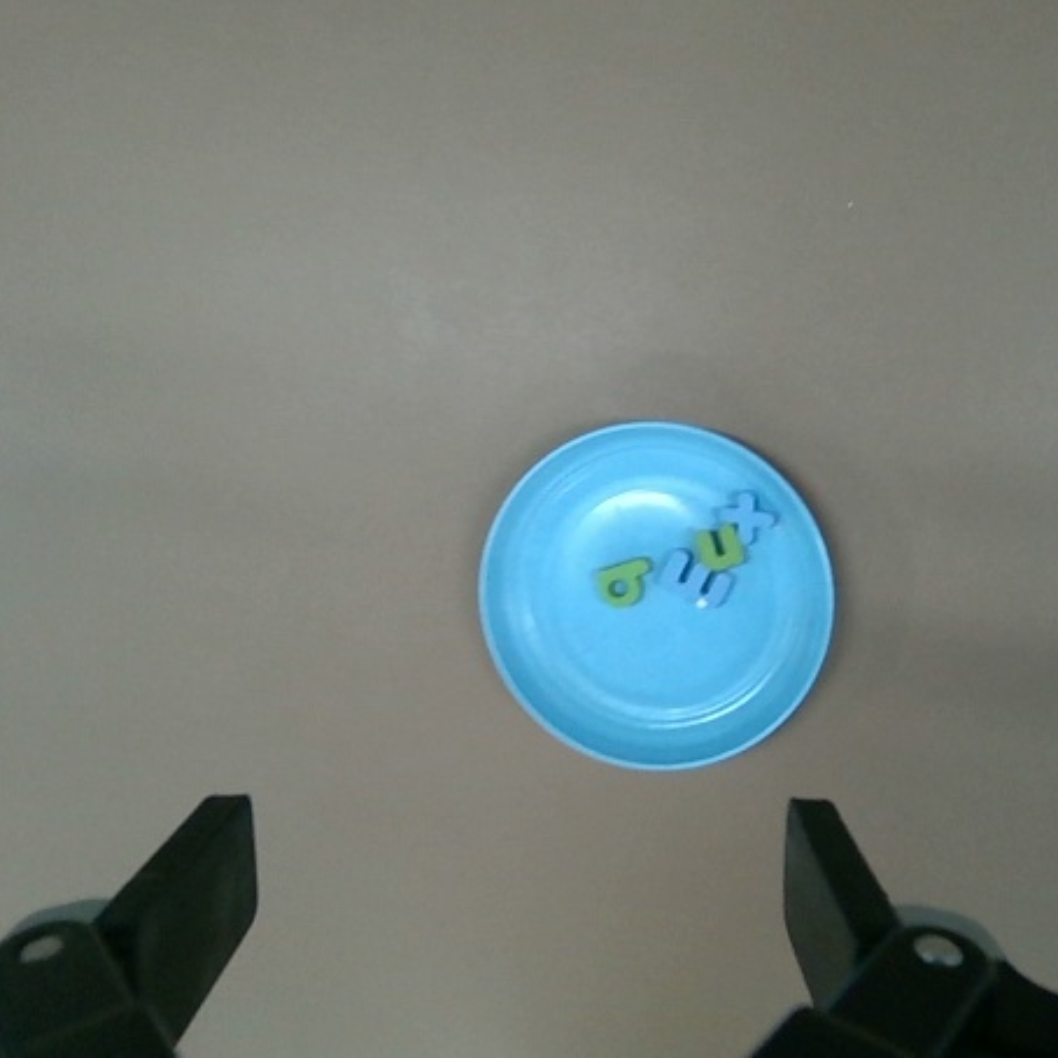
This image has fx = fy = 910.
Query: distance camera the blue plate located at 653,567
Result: ~52.6 cm
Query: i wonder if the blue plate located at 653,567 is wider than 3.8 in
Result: yes
